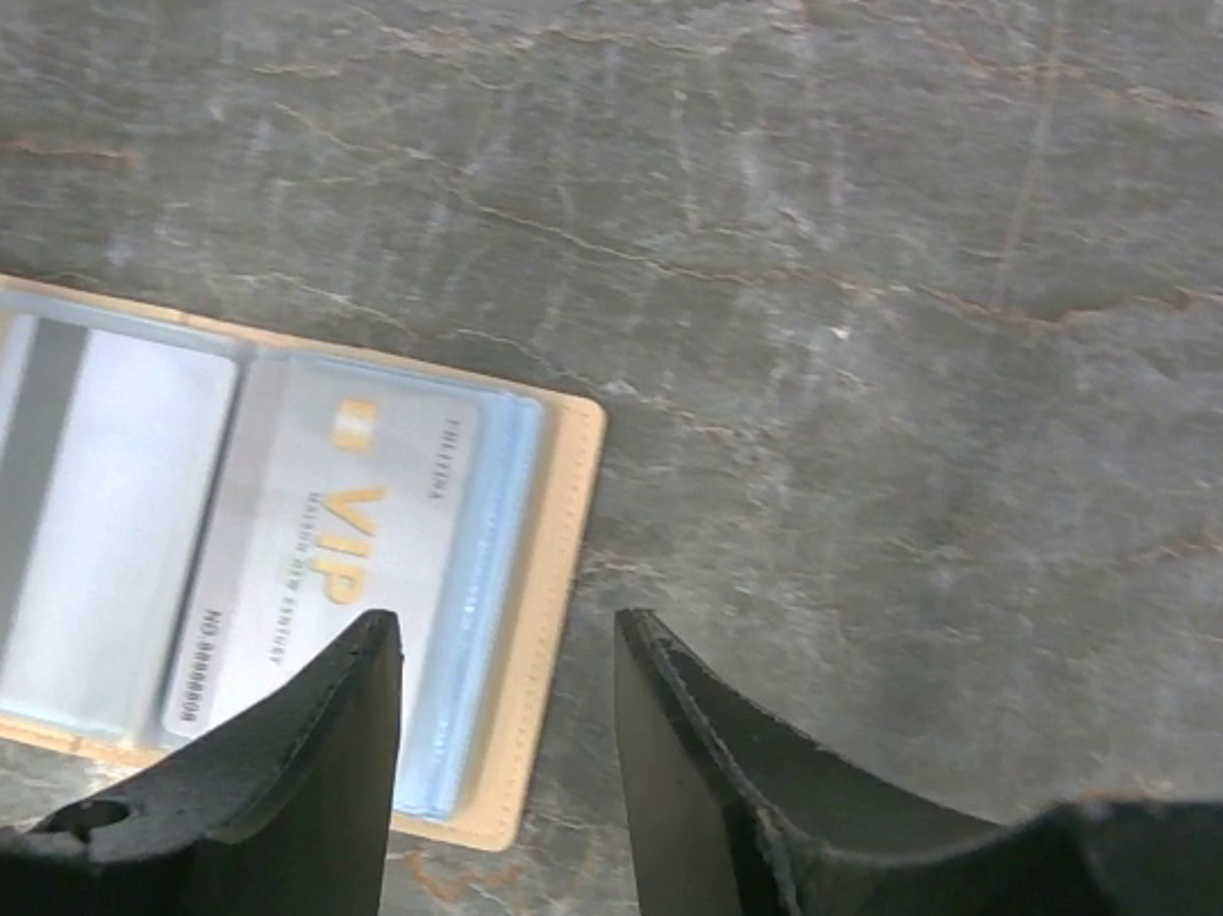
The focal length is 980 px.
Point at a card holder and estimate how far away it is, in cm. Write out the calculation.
Pixel: (169, 485)
Endpoints: (22, 739), (120, 302)
Apparent size = √((120 − 22)² + (739 − 302)²) = 448 px
Real size ≈ 10.2 cm
Depth = focal length × real size / apparent size = 980 × 10.2 / 448 = 22.3 cm
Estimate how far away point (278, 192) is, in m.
0.235
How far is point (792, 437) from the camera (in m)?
0.230
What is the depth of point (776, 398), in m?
0.230
